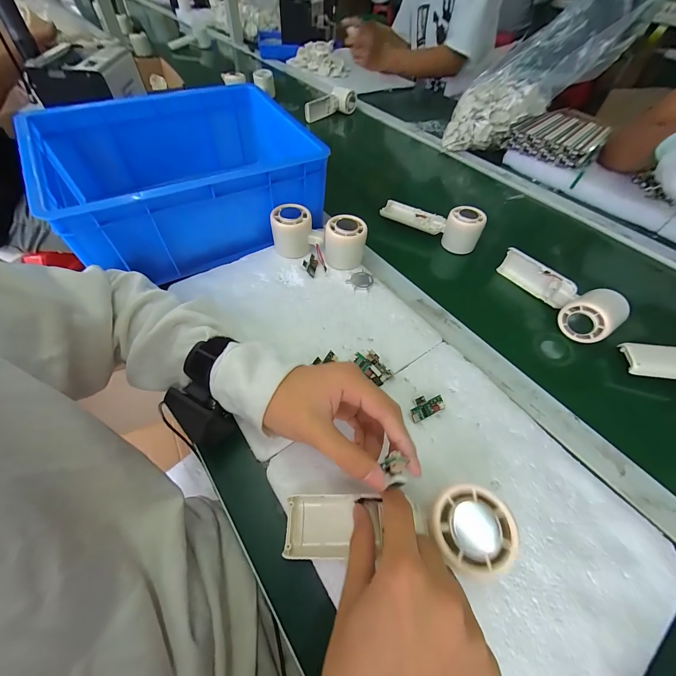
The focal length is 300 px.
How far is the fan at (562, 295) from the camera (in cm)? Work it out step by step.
Endpoints: (497, 269), (623, 323)
True span ≈ 18.9 cm
Span in pixels = √((623 - 497)² + (323 - 269)²) = 137 px
Depth = focal length · true span / span in pixels = 300 · 18.9 / 137 = 41.4 cm
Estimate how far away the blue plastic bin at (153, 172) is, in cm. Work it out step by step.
Endpoints: (25, 197), (330, 152)
True span ≈ 45.3 cm
Span in pixels = √((330 - 25)² + (197 - 152)²) = 308 px
Depth = focal length · true span / span in pixels = 300 · 45.3 / 308 = 44.1 cm
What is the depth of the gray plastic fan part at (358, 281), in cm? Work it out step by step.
Endpoints: (346, 280), (373, 280)
True span ≈ 3.8 cm
Span in pixels = 373 - 346 = 27 px
Depth = focal length · true span / span in pixels = 300 · 3.8 / 27 = 42.2 cm
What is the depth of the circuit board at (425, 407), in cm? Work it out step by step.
Endpoints: (410, 415), (442, 399)
True span ≈ 3.7 cm
Span in pixels = √((442 - 410)² + (415 - 399)²) = 36 px
Depth = focal length · true span / span in pixels = 300 · 3.7 / 36 = 30.8 cm
